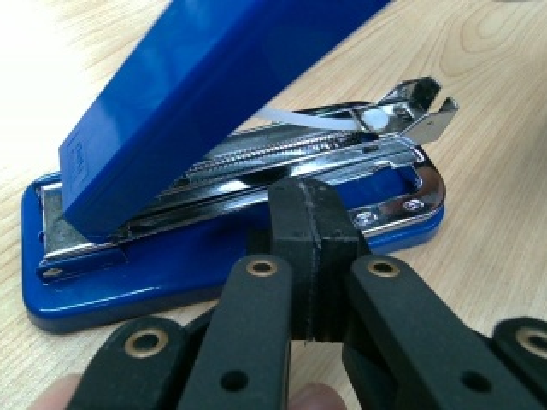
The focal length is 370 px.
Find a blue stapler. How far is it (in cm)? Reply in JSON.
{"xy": [139, 219], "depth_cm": 9.9}
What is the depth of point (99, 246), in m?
0.097
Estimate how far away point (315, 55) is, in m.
0.064
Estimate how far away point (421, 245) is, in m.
0.129
